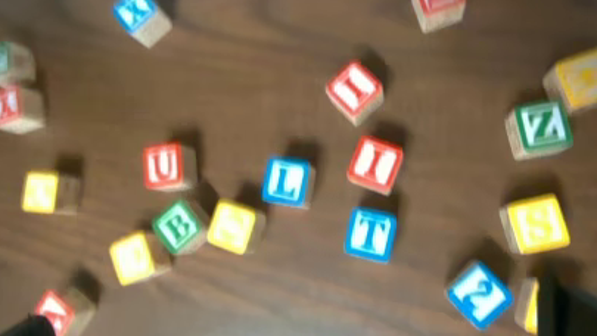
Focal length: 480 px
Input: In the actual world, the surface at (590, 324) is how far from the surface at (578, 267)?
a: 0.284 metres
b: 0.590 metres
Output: a
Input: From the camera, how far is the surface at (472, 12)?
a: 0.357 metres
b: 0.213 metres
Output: a
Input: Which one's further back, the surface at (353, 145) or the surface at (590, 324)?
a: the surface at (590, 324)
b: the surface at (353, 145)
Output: b
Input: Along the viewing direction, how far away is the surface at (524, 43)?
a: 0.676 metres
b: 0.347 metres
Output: b
